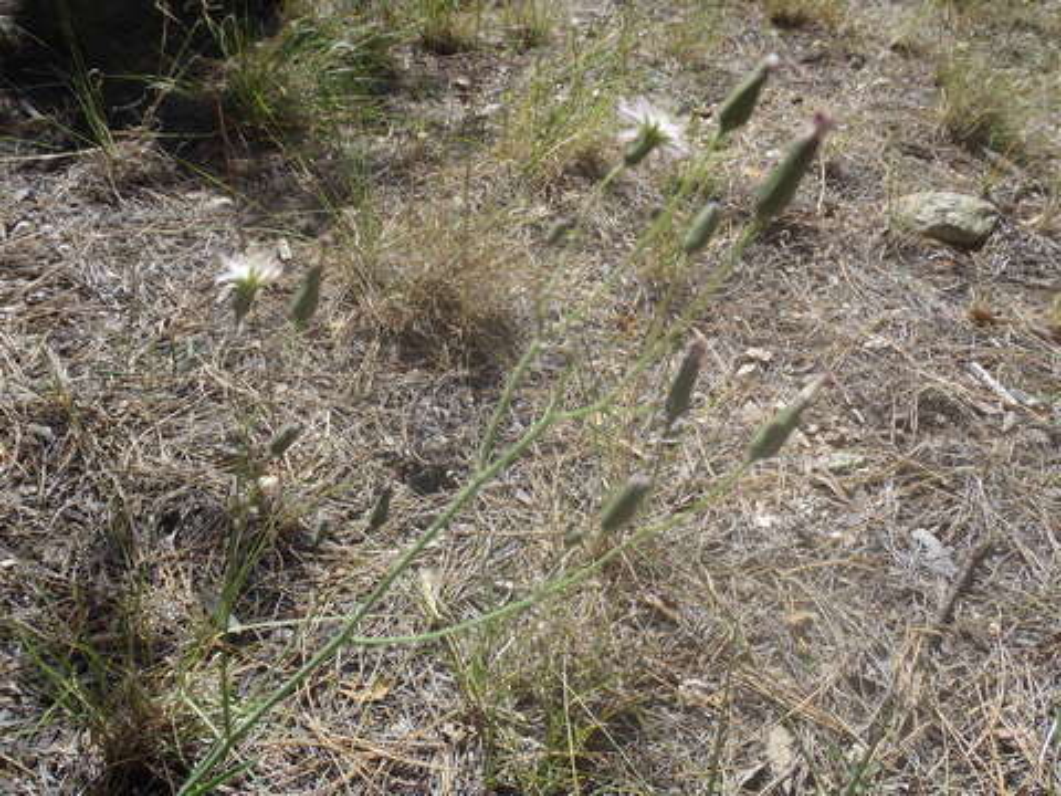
Measured along its longest side, the small rock is about 108mm.
The dried grass clump at <445, 286> has a width of 164mm.
The camera's distance to the dried grass clump at <445, 286> comes out to 1043mm.
The distance from the dried grass clump at <445, 286> to the small rock at <947, 217> is 568mm.
